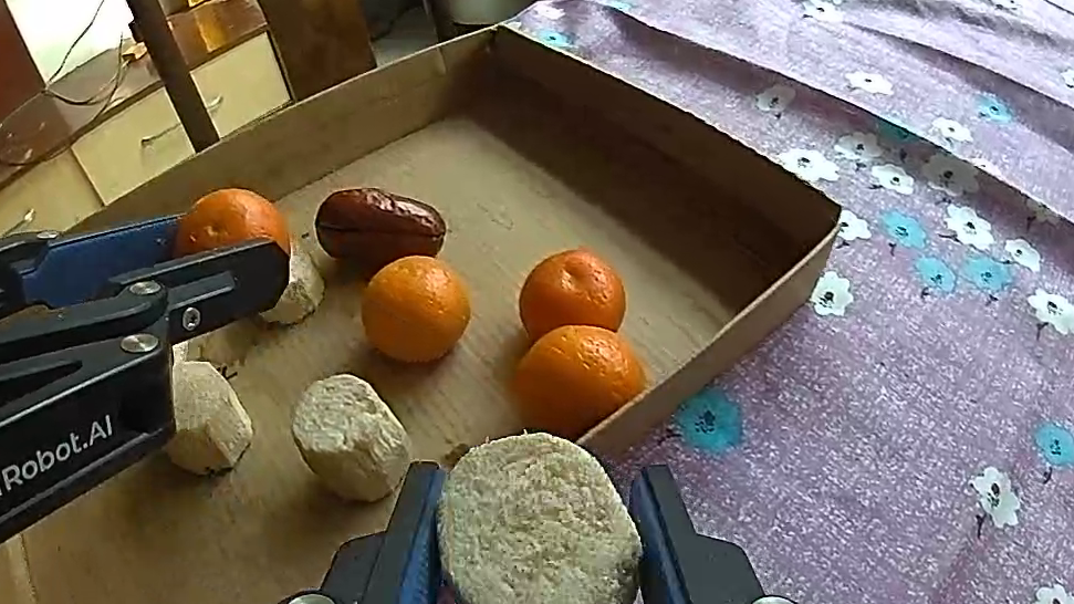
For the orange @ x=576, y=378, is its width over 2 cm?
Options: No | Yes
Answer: Yes
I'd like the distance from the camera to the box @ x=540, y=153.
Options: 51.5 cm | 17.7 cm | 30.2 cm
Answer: 30.2 cm
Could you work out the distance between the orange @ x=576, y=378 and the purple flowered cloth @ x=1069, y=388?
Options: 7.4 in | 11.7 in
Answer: 7.4 in
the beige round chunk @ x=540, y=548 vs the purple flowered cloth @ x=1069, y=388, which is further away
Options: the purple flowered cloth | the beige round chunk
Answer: the purple flowered cloth
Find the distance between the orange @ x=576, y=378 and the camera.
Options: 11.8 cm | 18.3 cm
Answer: 18.3 cm
